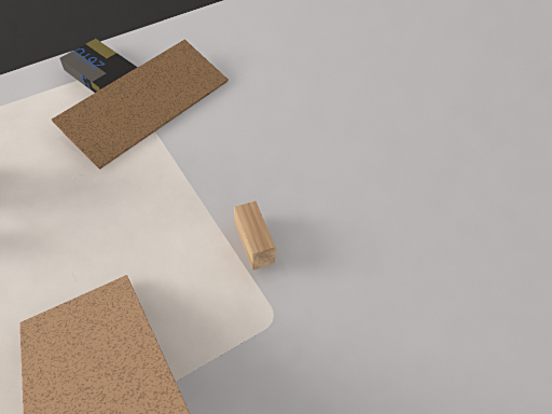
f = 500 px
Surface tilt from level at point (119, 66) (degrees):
0
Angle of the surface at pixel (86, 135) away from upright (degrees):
74
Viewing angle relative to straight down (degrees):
36
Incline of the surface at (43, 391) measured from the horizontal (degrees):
30
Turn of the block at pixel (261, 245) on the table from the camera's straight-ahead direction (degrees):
23
